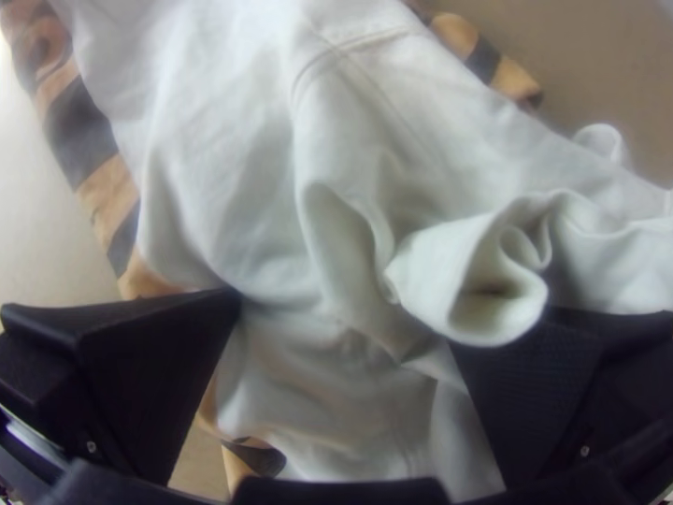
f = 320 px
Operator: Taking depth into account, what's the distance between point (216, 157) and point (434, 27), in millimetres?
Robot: 78 millimeters
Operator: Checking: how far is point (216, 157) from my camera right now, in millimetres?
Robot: 84 millimeters
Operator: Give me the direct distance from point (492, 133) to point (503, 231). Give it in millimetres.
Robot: 29 millimeters
